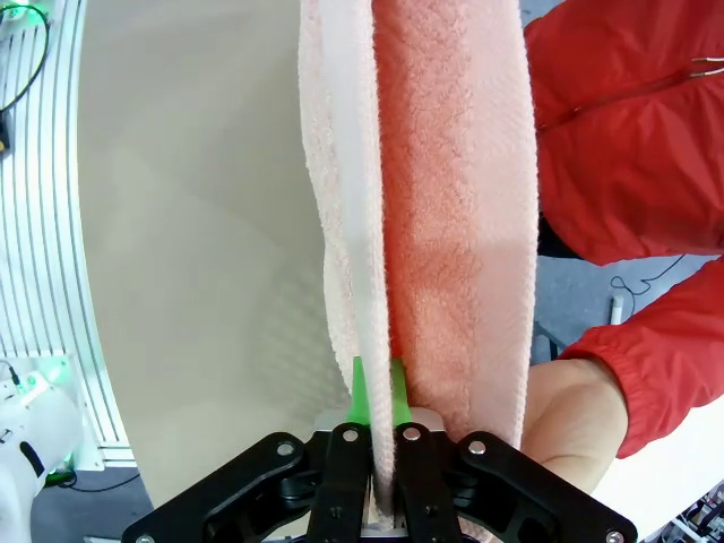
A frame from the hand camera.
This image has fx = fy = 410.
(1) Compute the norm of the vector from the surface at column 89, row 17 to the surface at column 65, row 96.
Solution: The distance is about 0.191 m.
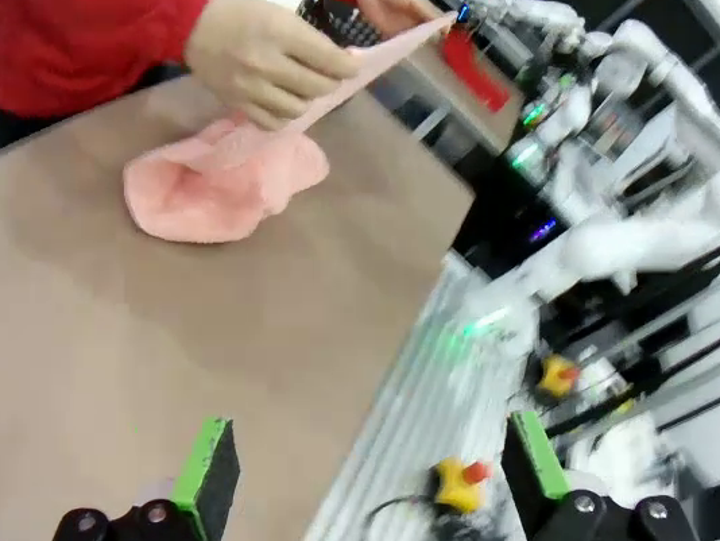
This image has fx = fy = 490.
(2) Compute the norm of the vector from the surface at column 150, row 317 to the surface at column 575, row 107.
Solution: The distance is about 1.845 m.
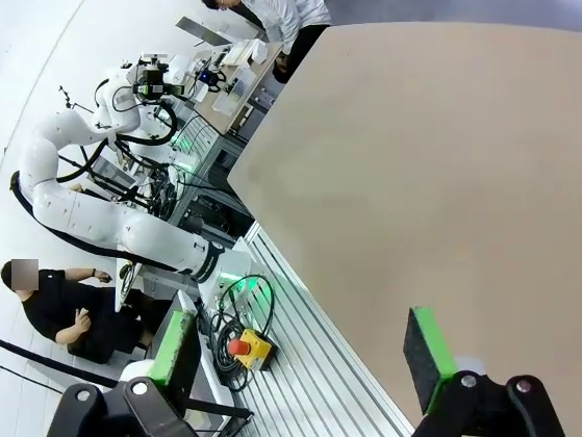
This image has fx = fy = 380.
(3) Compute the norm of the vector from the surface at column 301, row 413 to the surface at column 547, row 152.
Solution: The distance is about 0.673 m.
